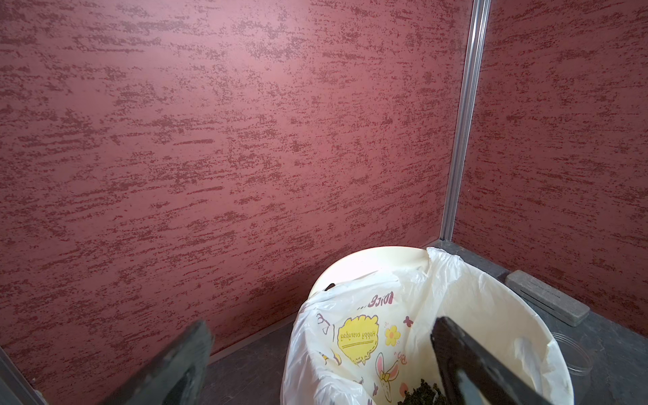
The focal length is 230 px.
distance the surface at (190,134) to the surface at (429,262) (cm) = 46
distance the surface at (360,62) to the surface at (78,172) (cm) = 57
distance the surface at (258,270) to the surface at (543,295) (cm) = 76
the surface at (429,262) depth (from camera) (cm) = 36
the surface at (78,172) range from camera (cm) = 35
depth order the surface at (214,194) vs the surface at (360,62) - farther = surface at (360,62)
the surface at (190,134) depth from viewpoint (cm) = 40
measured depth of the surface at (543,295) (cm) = 61
